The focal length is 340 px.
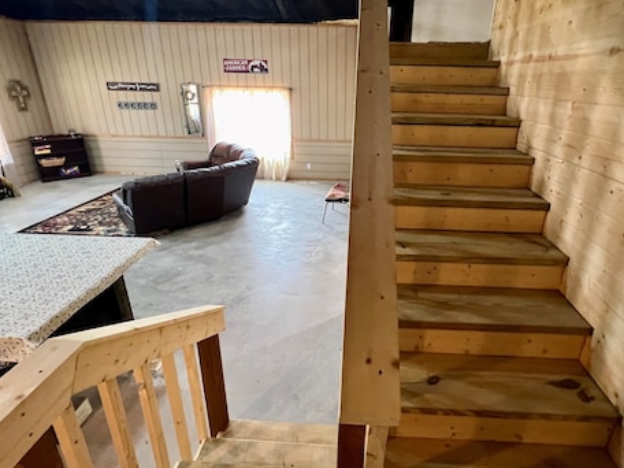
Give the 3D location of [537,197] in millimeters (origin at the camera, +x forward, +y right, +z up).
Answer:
(1699, 1209, 197)

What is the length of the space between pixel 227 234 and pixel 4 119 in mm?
5208

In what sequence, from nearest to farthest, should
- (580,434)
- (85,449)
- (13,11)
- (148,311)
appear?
(85,449) < (580,434) < (148,311) < (13,11)

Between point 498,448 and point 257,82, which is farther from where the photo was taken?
point 257,82

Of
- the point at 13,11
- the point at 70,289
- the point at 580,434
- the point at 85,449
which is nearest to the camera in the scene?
the point at 85,449

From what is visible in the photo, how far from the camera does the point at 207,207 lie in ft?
16.5

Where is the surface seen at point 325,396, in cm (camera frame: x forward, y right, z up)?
(229, 10, -103)

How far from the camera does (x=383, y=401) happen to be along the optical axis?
0.64 metres

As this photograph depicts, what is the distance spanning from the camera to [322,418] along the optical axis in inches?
84.8

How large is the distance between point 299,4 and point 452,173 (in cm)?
575

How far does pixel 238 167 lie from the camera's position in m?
5.04

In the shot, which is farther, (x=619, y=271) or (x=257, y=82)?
(x=257, y=82)

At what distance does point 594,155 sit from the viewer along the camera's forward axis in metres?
1.28

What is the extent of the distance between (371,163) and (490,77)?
201 cm

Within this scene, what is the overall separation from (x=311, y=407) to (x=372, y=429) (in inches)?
66.0

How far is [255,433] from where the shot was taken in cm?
197

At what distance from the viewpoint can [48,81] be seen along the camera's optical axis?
24.2 feet

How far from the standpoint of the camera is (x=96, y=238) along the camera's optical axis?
260 cm

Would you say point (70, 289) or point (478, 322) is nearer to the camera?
point (478, 322)

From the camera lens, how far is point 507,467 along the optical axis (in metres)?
1.21

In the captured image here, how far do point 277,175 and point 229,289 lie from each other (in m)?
4.21

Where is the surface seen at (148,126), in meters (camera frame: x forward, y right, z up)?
(7.42, -3.38, 2.30)

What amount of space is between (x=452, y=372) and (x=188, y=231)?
4.22m
